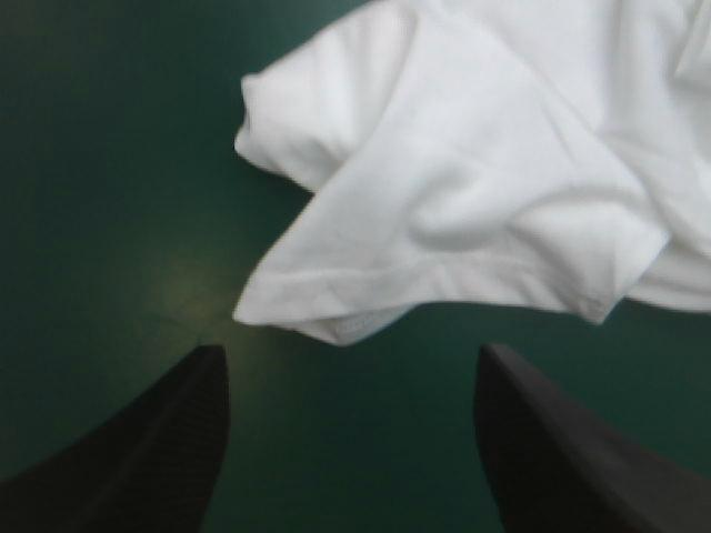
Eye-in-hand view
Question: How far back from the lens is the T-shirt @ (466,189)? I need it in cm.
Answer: I'd estimate 21.9 cm.

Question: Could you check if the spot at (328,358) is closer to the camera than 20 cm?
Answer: no

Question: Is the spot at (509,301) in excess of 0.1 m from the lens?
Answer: yes

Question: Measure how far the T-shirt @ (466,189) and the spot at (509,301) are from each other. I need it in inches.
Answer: About 2.0 in, straight-line.

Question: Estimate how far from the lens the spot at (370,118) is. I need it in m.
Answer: Roughly 0.222 m.

